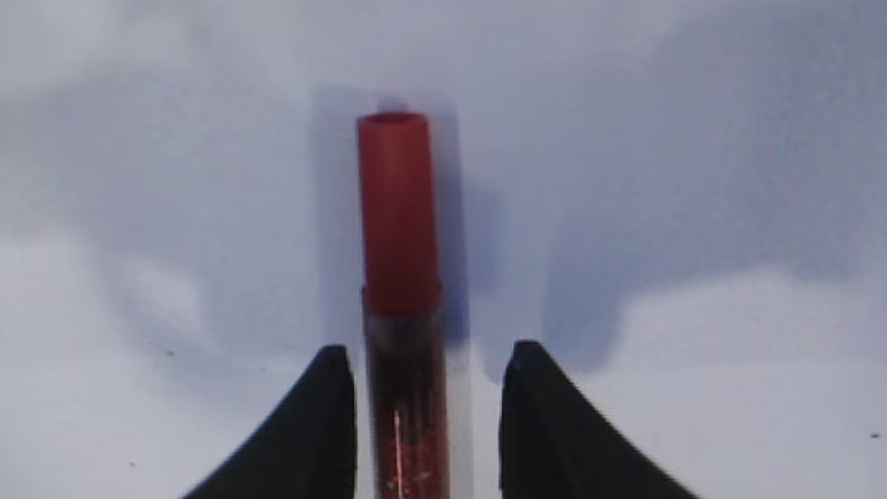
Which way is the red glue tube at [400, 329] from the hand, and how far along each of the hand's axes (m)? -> left: 0.004 m / up: 0.007 m / forward: 0.001 m
